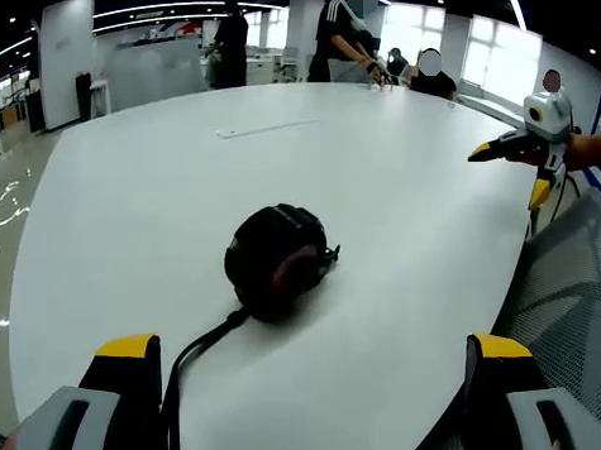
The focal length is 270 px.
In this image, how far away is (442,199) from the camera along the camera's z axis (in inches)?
15.97

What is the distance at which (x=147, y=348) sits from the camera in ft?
0.275

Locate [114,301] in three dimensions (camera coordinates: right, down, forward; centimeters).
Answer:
(-18.7, 7.6, 21.2)

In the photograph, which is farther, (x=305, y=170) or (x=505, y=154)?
(x=305, y=170)

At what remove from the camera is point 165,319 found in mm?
209

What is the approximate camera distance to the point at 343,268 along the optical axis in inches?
10.78

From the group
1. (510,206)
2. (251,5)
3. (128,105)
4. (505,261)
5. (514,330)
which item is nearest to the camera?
(514,330)

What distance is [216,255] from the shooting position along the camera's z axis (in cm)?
27.7

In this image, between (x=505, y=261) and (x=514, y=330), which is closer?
(x=514, y=330)

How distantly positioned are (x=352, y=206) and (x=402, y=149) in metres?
0.303

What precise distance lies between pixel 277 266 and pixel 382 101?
3.647 feet

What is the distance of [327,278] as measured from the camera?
262 mm

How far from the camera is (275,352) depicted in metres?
0.197

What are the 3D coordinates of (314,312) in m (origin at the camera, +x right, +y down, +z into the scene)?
(0.011, 0.078, 0.229)

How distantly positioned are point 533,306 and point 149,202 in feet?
1.714

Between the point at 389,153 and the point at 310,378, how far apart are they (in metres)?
0.491

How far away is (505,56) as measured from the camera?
330.4 centimetres

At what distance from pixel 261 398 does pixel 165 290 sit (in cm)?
13.9

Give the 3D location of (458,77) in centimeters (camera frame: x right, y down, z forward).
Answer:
(321.0, -306.6, 421.4)

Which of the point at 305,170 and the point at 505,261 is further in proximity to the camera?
the point at 305,170

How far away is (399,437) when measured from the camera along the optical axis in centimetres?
13.9

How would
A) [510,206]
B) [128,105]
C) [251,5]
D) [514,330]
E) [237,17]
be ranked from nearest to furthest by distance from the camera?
[514,330] → [510,206] → [128,105] → [237,17] → [251,5]

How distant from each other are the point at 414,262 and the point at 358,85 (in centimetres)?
145.4
